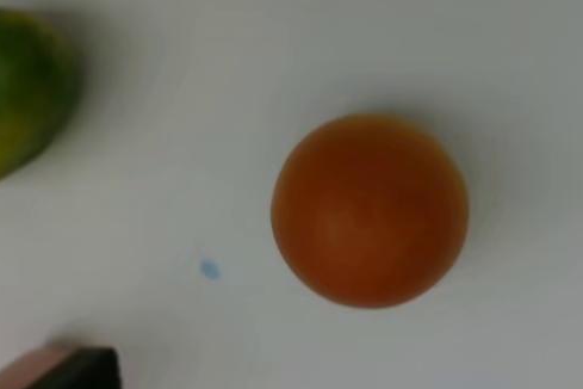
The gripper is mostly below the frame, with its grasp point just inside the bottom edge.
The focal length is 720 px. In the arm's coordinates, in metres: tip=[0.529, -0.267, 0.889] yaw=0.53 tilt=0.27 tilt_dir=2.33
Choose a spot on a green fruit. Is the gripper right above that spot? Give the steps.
Green fruit: at (28, 67)
Going straight down, the gripper lands at: (389, 248)
Error right in the picture ≈ -0.115 m
Error up in the picture ≈ 0.057 m
Picture right, in the arm's axes = (cos(yaw), sin(yaw)) = (cos(0.53), sin(0.53)) = (0.863, 0.506)
Picture up, in the arm's axes = (-sin(yaw), cos(yaw)) = (-0.506, 0.863)
Move = error right × picture right + error up × picture up = -0.115 × (0.863, 0.506) + 0.057 × (-0.506, 0.863) = (-0.128, -0.009) m
Target = tip + move = (0.529, -0.267) + (-0.128, -0.009) = (0.401, -0.276) m
Distance to move = √((-0.128)² + (-0.009)²) = 0.128 m
Lined up (within 0.02 m)? 0.128 ≥ 0.02, so no
